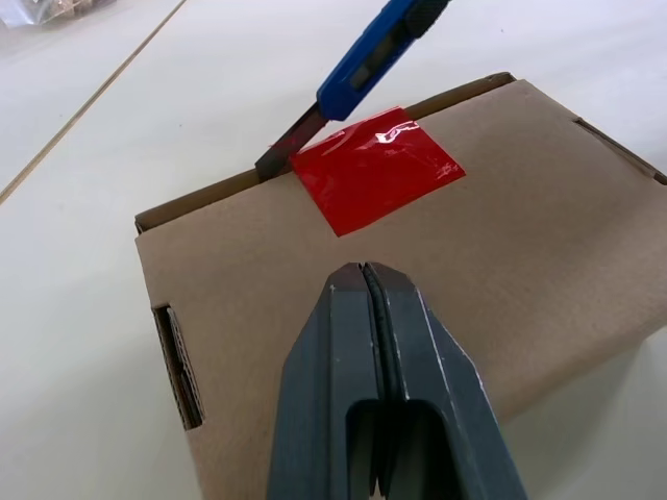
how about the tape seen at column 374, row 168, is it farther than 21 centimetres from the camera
no
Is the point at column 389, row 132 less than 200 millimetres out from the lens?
yes
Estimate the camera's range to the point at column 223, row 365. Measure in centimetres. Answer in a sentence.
The distance between the lens and the point at column 223, row 365 is 9.6 centimetres.
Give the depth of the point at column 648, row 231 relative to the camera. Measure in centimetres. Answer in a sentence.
In this image, the depth of the point at column 648, row 231 is roughly 10.9 centimetres.
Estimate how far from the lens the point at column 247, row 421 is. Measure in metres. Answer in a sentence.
From where the picture was taken, the point at column 247, row 421 is about 0.087 metres away.
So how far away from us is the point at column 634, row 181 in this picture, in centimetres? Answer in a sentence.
Seen from the camera, the point at column 634, row 181 lies at a depth of 12.0 centimetres.
